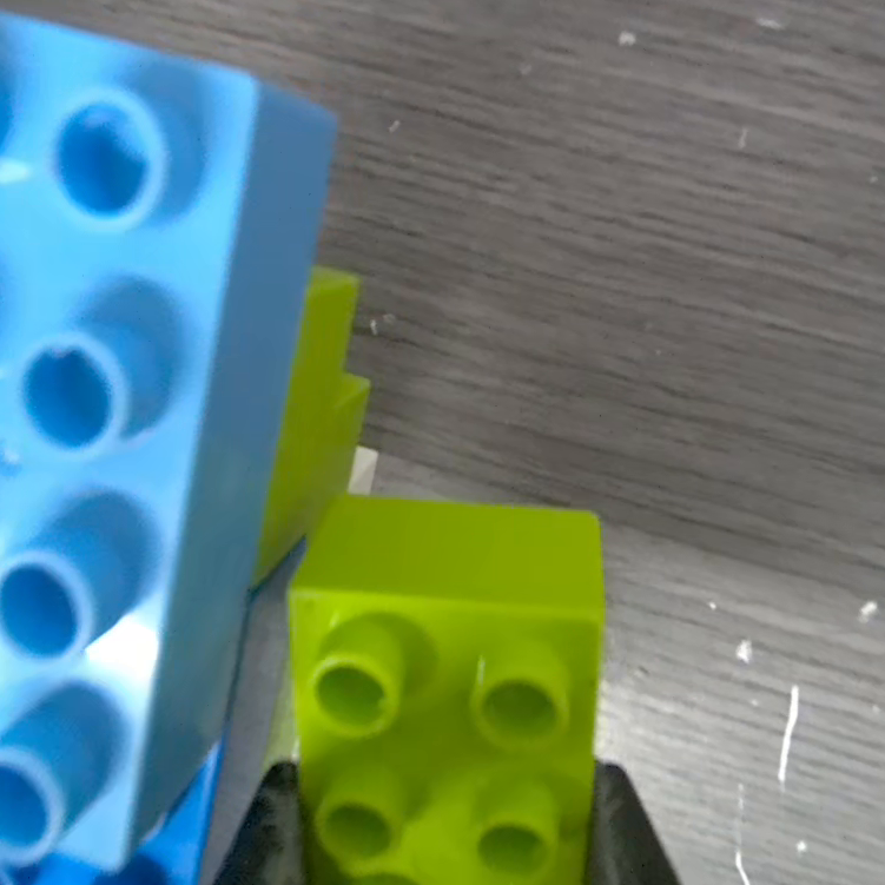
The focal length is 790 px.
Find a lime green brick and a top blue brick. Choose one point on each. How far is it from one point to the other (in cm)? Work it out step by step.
Lime green brick: at (415, 787), depth ≈ 7.7 cm
Top blue brick: at (54, 327), depth ≈ 6.3 cm
Difference across the image ≈ 5.0 cm
Depth difference = 7.7 - 6.3 = 1.4 cm
Straight-line distance = sqrt(difference across the image^2 + depth difference^2) = sqrt(5.0^2 + 1.4^2) = 5.2 cm
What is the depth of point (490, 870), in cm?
7.8
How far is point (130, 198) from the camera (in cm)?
6.0
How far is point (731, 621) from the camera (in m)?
0.135
